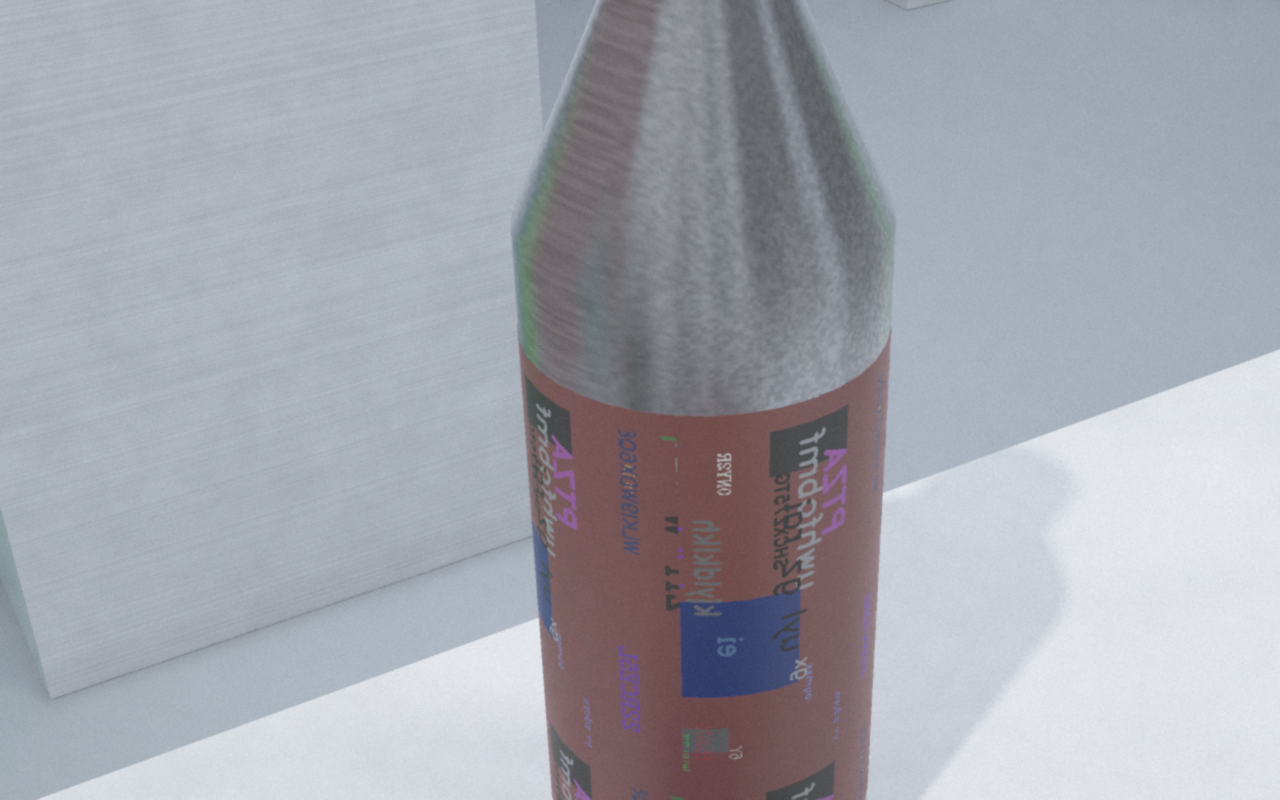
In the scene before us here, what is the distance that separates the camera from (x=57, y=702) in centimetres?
146.3

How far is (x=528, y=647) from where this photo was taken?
1.236ft

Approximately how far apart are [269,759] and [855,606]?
0.442 feet

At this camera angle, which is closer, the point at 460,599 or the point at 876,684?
the point at 876,684

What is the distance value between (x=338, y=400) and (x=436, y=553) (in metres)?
0.200

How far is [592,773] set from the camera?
0.960 ft

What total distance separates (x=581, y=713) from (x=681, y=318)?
0.265 ft

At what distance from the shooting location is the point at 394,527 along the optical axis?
1.560 m

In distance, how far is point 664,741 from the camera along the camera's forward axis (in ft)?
0.917

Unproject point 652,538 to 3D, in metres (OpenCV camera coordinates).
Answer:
(0.002, 0.021, 0.259)

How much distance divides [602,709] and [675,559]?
3.6cm

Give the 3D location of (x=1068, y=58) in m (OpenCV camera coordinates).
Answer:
(0.667, -0.531, 2.708)

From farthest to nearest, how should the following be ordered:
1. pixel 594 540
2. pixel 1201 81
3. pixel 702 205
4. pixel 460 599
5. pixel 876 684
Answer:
pixel 1201 81 > pixel 460 599 > pixel 876 684 > pixel 594 540 > pixel 702 205

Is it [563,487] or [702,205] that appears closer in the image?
[702,205]

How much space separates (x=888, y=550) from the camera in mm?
403

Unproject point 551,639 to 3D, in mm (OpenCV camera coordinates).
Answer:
(-15, 40, 288)

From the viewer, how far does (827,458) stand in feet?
0.845

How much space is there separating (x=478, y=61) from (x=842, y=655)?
116.9 centimetres

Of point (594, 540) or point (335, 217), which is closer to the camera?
point (594, 540)

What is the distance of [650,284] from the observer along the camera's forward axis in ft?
0.782

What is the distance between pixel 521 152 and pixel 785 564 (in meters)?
1.218

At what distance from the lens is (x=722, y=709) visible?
27.5cm

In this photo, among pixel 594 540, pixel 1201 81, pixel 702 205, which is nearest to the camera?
pixel 702 205
